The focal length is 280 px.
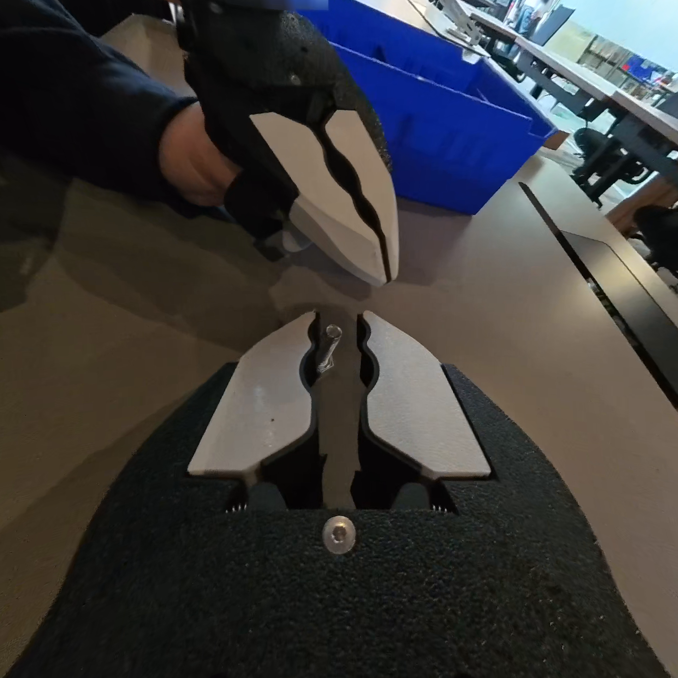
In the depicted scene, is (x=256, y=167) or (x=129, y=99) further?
(x=129, y=99)

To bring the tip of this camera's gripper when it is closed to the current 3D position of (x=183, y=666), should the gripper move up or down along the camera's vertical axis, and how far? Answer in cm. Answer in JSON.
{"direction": "down", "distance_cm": 5.2}

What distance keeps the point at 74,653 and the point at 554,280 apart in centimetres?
41.5

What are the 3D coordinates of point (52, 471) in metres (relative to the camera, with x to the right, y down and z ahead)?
(-0.119, 0.055, 0.118)

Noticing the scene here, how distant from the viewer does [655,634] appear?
151 millimetres

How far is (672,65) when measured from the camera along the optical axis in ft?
9.81

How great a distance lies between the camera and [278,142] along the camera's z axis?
124 mm

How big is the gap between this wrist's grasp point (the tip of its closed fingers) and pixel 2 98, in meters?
0.25

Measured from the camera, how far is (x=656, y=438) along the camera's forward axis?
0.760 ft

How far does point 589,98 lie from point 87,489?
104.08 inches

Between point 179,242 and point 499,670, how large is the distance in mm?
239

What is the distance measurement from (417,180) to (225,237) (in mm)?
212

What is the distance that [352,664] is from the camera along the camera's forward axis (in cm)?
3.6

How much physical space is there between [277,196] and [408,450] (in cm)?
11.7

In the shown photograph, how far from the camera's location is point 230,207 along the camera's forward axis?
156 millimetres

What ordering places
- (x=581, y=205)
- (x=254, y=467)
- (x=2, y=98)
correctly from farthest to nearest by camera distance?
(x=581, y=205) > (x=2, y=98) > (x=254, y=467)

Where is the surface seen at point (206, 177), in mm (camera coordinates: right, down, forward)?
(-80, -97, 171)

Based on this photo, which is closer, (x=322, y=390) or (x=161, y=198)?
(x=322, y=390)

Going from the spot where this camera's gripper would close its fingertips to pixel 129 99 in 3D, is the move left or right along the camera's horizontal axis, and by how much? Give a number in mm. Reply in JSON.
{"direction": "left", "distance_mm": 125}

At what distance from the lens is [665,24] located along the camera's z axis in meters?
3.08

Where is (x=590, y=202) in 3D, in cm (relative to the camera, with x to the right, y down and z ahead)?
(45.0, -24.3, 50.8)

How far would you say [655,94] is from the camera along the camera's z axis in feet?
10.19

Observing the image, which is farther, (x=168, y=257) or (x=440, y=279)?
(x=440, y=279)

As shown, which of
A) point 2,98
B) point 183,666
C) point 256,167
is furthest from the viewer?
point 2,98

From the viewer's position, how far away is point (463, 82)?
0.39 metres

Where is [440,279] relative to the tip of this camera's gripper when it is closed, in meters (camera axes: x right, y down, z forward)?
(0.094, -0.045, 0.122)

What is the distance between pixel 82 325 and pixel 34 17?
7.43 inches
